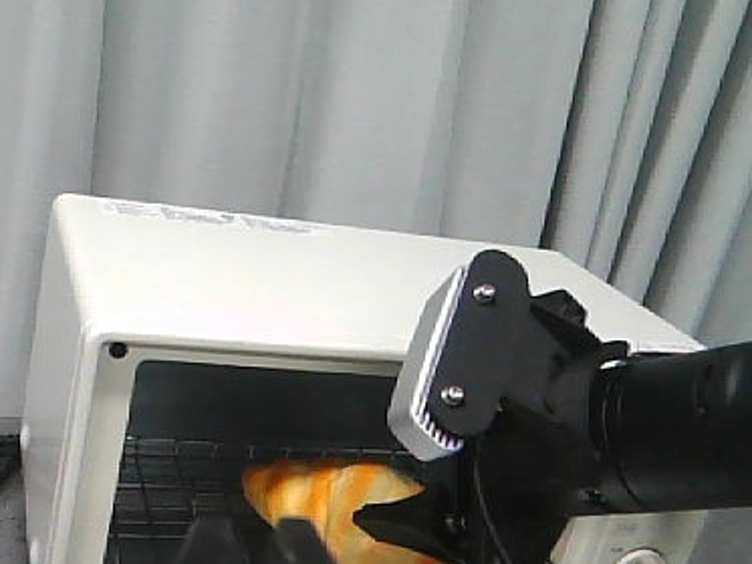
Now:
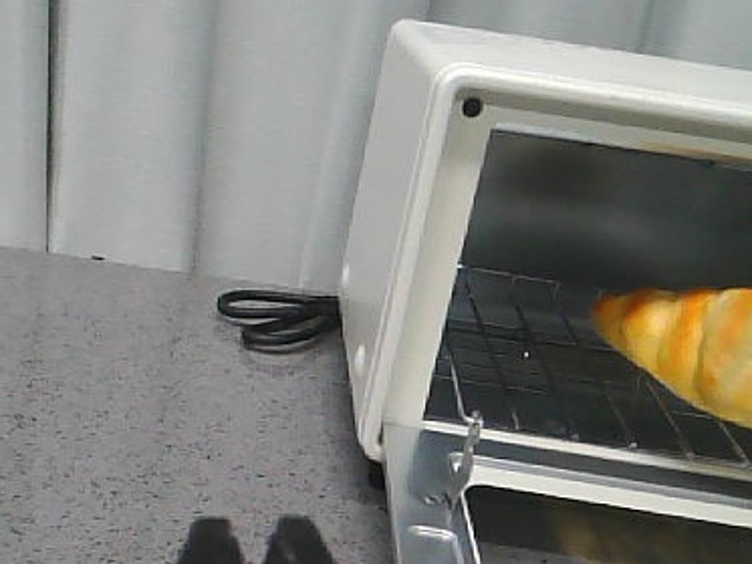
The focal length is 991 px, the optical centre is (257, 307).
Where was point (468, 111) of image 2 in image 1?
[115, 353]
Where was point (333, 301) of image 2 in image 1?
[17, 439]
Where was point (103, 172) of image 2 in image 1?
out of view
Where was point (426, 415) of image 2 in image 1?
out of view
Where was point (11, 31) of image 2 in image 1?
out of view
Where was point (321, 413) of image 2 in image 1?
out of view
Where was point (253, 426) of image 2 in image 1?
out of view
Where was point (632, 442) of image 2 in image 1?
out of view
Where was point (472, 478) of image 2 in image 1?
out of view
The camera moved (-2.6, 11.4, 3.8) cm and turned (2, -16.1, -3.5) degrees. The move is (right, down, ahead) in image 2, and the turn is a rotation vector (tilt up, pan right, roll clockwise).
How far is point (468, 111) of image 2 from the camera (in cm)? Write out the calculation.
Match in image 1: (115, 353)
Lens distortion: small
Corrected for the turn = (115, 353) rotated by (-2, 16.1, 3.5) degrees = (392, 388)
Shift in y = 388 − 111 = 277 px
Pixels from centre = 388 − 307 = 81 px
Depth = (focal length × move down − pixels from centre × move ahead) / shift = (991 × 11.4 − 81 × 3.8) / 277 = (11297.4 − 307.8) / 277 = 10989.6 / 277 = 39.7 cm
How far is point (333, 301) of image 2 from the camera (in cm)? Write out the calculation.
Match in image 1: (17, 439)
Lens distortion: small
Corrected for the turn = (17, 439) rotated by (-2, 16.1, 3.5) degrees = (291, 464)
Shift in y = 464 − 301 = 163 px
Pixels from centre = 464 − 307 = 157 px
Depth = (focal length × move down − pixels from centre × move ahead) / shift = (991 × 11.4 − 157 × 3.8) / 163 = (11297.4 − 596.6) / 163 = 10700.8 / 163 = 65.6 cm
